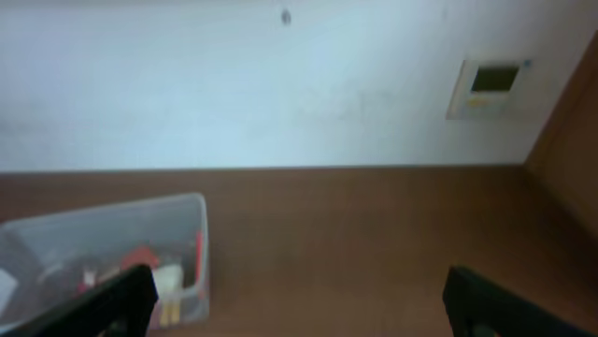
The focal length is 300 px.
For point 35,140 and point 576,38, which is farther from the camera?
point 35,140

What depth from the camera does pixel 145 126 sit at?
0.664 m

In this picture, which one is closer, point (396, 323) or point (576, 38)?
point (396, 323)

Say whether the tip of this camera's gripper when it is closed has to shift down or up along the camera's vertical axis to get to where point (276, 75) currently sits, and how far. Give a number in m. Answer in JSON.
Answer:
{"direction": "up", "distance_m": 0.214}

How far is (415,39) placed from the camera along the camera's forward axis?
54.8 cm

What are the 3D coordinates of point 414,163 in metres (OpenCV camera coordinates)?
(0.288, -0.010, 0.737)

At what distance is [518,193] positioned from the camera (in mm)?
653

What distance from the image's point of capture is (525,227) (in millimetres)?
581

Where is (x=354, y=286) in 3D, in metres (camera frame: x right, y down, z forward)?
(0.095, 0.194, 0.490)

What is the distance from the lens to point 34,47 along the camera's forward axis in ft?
1.816

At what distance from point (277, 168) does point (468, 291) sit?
2.162 feet

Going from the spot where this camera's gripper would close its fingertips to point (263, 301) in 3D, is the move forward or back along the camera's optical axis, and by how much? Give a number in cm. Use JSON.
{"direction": "forward", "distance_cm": 37.8}

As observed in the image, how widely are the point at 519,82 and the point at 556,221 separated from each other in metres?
0.283

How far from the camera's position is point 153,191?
67.2 centimetres

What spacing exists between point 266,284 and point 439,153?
50.0 centimetres

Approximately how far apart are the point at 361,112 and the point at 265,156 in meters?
0.241

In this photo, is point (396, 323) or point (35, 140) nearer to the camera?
point (396, 323)

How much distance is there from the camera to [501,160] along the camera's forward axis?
732 mm

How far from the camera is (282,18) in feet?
1.724

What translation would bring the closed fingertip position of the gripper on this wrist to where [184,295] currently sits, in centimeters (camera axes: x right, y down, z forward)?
(-14.1, 12.6, 28.5)

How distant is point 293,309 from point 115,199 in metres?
0.456

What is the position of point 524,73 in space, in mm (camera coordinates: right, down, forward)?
(449, -184, 589)

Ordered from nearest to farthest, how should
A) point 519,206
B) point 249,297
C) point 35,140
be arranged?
point 249,297 < point 519,206 < point 35,140

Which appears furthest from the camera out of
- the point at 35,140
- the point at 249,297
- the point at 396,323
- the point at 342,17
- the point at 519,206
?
the point at 35,140

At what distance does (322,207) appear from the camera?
0.630m

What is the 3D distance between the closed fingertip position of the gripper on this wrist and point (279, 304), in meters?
0.416

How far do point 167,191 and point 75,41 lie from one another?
0.330m
